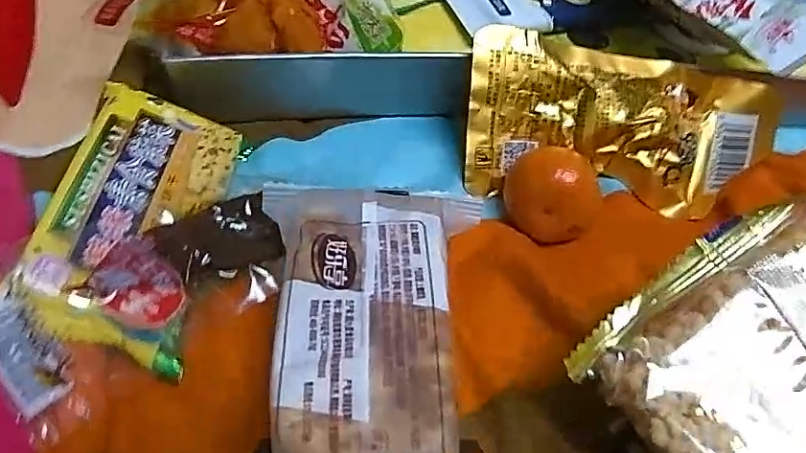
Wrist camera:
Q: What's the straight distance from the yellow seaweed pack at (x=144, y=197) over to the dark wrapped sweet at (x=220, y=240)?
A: Looks like 0.033 m.
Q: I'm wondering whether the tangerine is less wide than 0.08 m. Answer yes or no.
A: yes
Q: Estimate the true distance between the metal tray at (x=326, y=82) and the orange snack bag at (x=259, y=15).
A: 0.037 m
